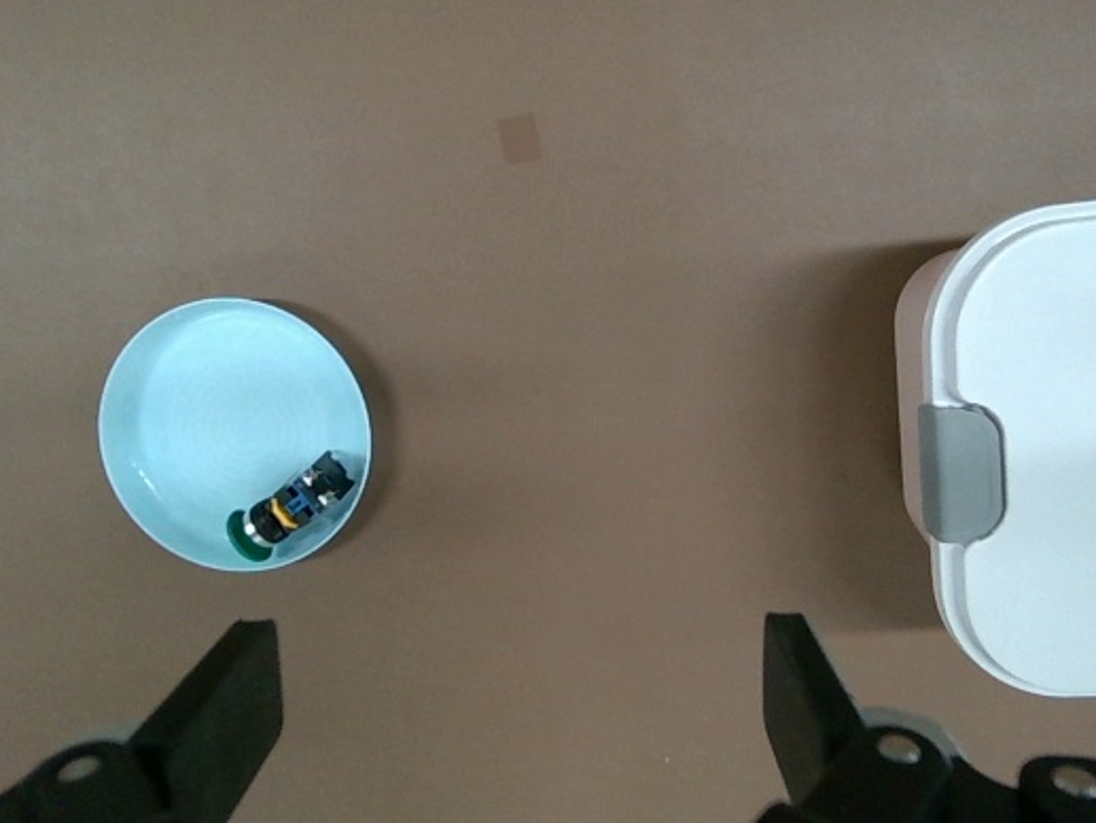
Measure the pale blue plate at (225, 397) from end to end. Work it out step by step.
Real span: about 18.1 cm
Edges: (235, 300), (235, 569)
Span in the image = 569 - 300 = 269 px
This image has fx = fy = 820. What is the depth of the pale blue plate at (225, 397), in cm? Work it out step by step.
Depth = focal length * real span / span in the image = 820 * 18.1 / 269 = 55.2 cm
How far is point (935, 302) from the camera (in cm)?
37.7
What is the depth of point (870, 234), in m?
0.52
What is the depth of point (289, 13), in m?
0.53
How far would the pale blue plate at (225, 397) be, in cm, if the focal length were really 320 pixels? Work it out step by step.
Depth = focal length * real span / span in the image = 320 * 18.1 / 269 = 21.5 cm
